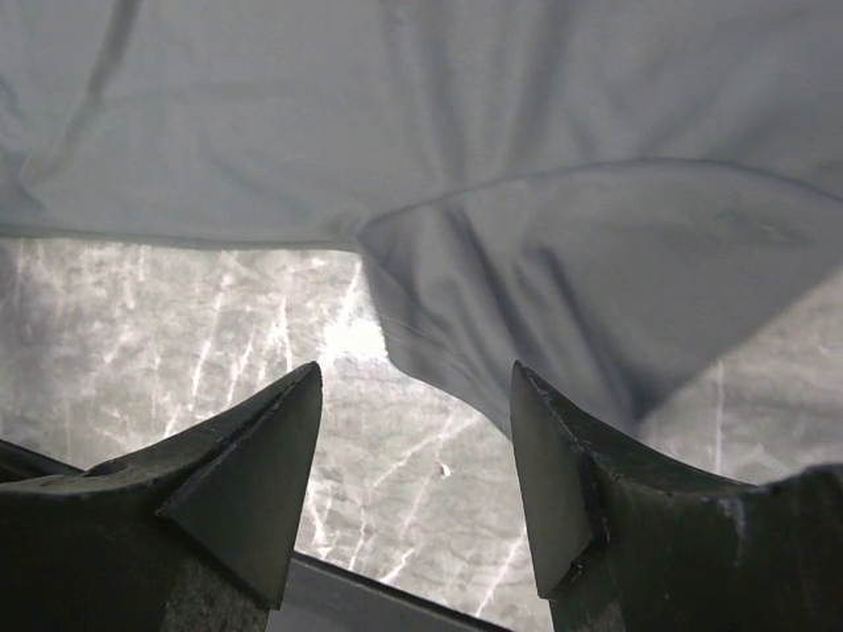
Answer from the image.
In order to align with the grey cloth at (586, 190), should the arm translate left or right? right
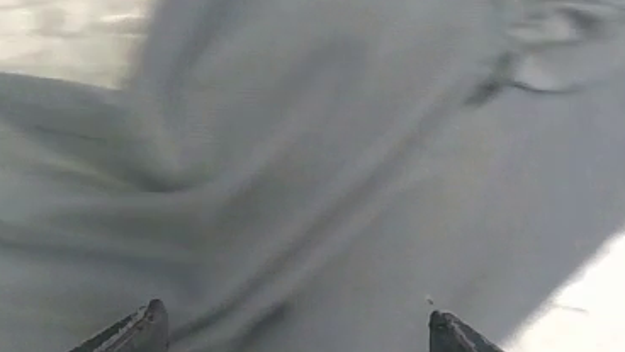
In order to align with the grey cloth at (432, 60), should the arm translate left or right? right
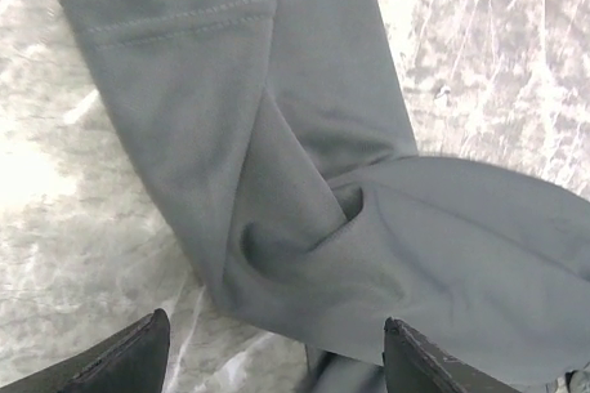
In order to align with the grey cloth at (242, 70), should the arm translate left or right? left
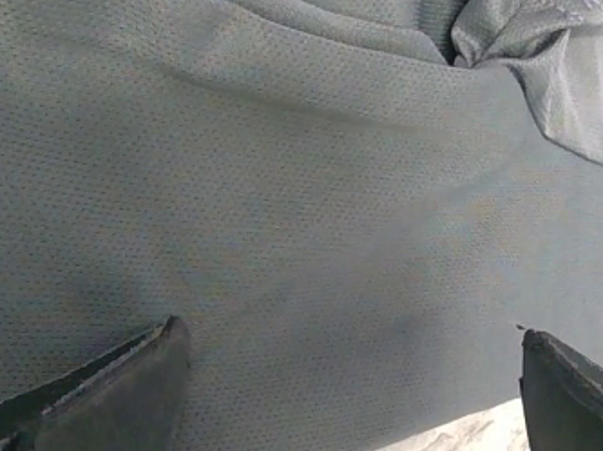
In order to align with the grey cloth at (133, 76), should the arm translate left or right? left
